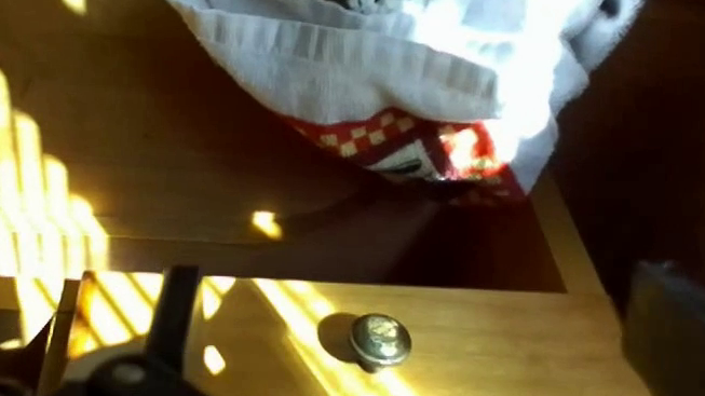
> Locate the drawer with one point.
(527, 356)
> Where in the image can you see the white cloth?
(539, 5)
